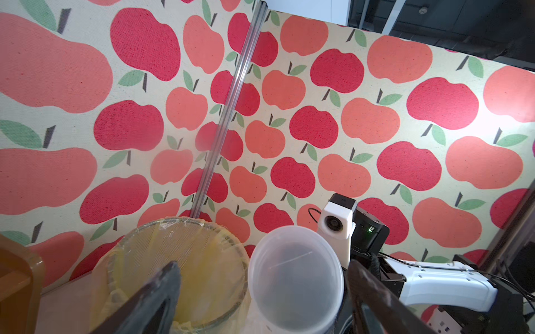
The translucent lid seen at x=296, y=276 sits 37 millimeters from the gripper's fingertips.
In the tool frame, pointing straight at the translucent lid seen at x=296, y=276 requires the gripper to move down.
